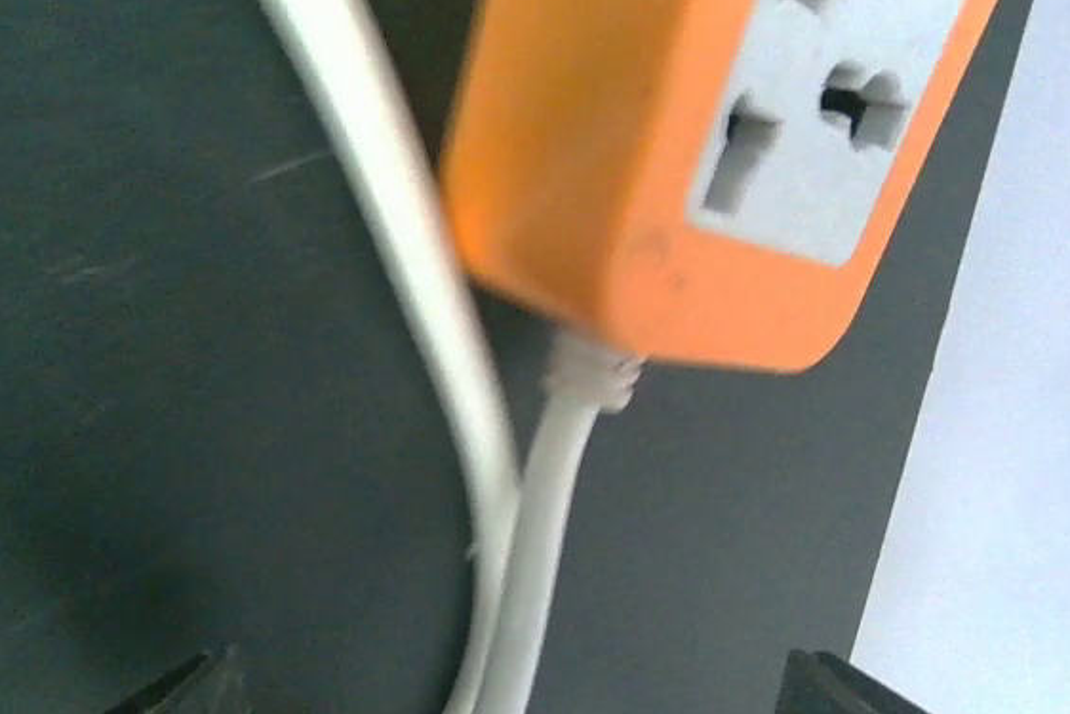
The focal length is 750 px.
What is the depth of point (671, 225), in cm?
7.6
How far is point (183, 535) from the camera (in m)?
0.094
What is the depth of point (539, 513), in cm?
11.3
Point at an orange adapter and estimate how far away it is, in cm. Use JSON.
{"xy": [684, 155], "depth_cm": 7.2}
